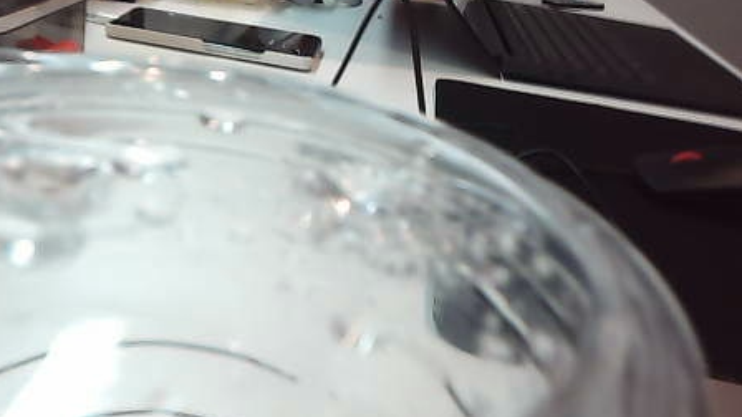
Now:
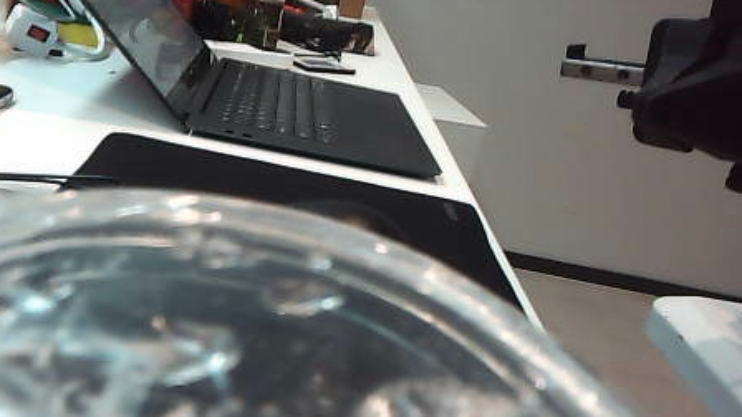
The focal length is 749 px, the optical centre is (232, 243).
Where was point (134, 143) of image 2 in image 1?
[468, 89]
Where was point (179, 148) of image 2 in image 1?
[516, 94]
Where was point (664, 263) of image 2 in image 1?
out of view
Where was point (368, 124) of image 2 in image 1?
[674, 64]
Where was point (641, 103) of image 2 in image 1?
out of view
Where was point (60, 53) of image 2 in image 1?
[321, 0]
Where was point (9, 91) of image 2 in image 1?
[319, 41]
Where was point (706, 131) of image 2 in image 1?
out of view
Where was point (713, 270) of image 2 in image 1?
out of view
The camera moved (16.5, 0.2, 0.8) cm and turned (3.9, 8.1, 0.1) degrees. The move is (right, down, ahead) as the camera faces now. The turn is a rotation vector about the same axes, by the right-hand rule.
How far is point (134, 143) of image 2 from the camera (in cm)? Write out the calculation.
Match in image 1: (468, 89)
Lens distortion: small
With the camera's turn undone = (468, 89) rotated by (-3.9, -8.1, -0.1) degrees = (354, 145)
Disparity in x = 354 − 134 = 220 px
Pixels from centre = 354 − 232 = 122 px
Depth = (focal length × move right − pixels from centre × move ahead) ÷ disparity = (749 × 16.5 − 122 × 0.8) ÷ 220 = (12358.5 − 97.6) ÷ 220 = 12260.9 ÷ 220 = 55.7 cm
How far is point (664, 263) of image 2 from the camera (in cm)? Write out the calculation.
Match in image 1: out of view, so can't triangulate
Depth ≈ 220.0 cm
